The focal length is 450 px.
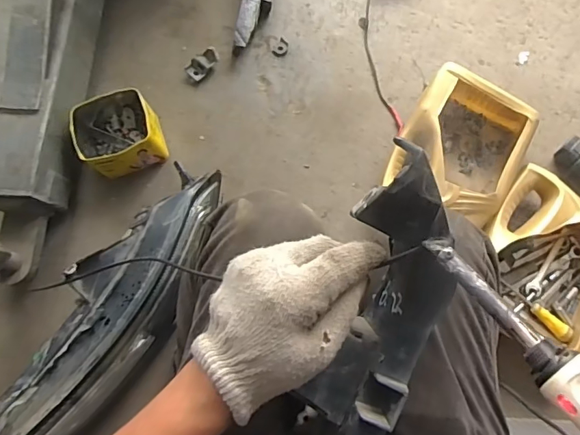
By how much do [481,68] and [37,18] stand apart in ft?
2.751

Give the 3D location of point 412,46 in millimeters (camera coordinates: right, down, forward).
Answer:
(258, -357, 923)

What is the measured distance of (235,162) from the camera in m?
0.870

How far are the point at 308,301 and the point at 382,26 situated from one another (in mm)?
831

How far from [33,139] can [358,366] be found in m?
0.702

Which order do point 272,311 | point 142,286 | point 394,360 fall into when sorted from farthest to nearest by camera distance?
point 142,286
point 394,360
point 272,311

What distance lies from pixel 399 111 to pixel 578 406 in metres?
0.737

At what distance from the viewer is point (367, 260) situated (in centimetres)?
28.5

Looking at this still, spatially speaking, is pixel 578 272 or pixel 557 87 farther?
pixel 557 87

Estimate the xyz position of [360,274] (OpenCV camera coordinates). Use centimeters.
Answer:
(4.6, 3.6, 28.3)

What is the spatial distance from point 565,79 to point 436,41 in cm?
27.6

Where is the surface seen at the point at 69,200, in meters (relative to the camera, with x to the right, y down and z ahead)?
(-0.407, -0.033, 0.872)

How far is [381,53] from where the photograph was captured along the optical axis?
0.919 metres

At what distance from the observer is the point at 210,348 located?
288mm

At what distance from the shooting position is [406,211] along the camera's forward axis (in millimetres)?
286

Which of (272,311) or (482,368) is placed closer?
(272,311)

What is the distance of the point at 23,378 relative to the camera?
0.652 m

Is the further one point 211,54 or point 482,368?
point 211,54

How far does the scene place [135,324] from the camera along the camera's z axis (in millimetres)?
712

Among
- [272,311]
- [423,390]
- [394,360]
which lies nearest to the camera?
[272,311]

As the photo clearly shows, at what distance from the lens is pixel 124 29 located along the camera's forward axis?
94.8 cm

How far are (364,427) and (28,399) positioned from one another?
0.543 metres

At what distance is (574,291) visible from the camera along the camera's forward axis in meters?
0.760
